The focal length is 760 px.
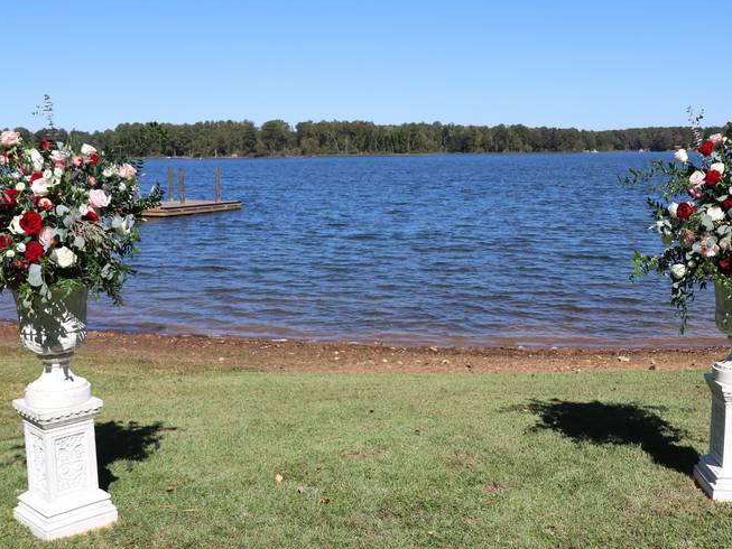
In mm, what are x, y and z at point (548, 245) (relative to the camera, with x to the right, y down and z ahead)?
(7841, -1228, 32708)

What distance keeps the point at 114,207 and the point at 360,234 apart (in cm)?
3366

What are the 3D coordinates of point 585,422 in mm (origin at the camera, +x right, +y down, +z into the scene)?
(2243, 1515, 7818)

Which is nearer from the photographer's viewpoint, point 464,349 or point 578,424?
point 578,424

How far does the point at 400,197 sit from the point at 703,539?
62.6 metres

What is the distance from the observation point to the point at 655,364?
12.7m

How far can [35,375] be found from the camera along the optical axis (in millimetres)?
10579

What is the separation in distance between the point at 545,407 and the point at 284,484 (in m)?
3.50

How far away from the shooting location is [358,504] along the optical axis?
5833 mm

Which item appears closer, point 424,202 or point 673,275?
point 673,275

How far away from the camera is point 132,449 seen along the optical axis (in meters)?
7.11

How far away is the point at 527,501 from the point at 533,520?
31 cm

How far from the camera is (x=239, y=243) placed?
119ft

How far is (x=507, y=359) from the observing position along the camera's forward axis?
13629mm

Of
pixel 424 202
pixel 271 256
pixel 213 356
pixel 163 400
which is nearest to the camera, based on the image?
pixel 163 400

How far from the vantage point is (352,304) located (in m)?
20.7

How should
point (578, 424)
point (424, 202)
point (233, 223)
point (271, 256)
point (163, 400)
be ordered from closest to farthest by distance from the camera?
point (578, 424)
point (163, 400)
point (271, 256)
point (233, 223)
point (424, 202)

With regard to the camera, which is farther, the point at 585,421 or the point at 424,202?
the point at 424,202

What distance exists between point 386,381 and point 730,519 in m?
5.62

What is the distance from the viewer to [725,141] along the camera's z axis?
18.1 ft

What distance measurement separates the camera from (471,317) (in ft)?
61.2

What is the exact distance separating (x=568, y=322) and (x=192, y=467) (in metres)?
13.1

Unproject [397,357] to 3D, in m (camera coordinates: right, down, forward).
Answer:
(0.56, 1.49, 13.70)
